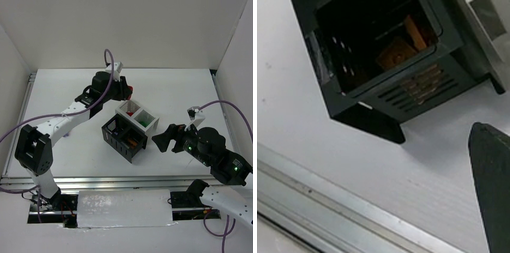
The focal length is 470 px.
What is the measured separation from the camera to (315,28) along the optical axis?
1.133 feet

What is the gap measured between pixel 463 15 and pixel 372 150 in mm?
166

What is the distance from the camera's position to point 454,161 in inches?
16.55

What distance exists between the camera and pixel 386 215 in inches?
17.38

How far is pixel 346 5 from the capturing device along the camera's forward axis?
1.170ft

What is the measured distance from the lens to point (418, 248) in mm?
425

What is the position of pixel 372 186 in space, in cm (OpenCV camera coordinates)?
(-1.1, 5.5, 44.9)

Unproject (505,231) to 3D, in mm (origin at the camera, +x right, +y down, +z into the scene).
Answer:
(29, 25, 119)

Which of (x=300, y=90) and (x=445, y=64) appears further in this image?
(x=300, y=90)

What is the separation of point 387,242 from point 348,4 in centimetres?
21.7

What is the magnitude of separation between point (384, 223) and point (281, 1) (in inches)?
10.96

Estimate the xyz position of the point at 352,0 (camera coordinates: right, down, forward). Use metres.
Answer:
(-0.024, -0.097, 0.353)

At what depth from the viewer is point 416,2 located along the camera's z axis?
0.39 metres

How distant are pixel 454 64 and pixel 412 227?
0.17 m

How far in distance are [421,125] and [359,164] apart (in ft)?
0.24

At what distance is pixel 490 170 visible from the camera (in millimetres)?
130

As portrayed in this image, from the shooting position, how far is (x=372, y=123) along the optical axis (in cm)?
38.4

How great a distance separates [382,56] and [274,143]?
0.532 ft

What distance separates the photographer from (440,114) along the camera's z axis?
43.2 cm
